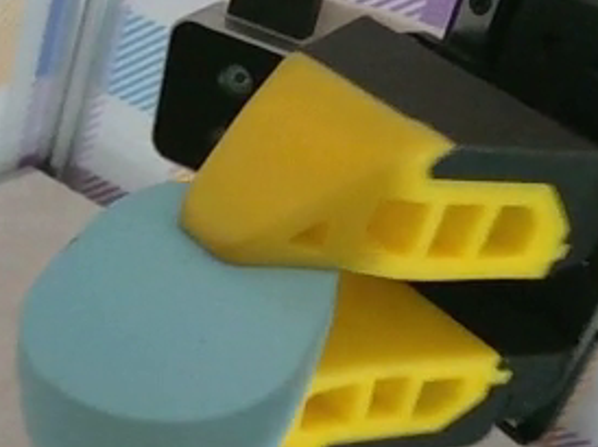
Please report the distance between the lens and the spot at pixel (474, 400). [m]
0.170
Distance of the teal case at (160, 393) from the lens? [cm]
10.8
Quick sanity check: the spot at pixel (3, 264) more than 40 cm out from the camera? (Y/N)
Y
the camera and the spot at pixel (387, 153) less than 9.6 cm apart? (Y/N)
N
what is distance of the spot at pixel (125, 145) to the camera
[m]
0.869
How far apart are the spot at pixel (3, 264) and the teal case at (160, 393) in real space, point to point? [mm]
607
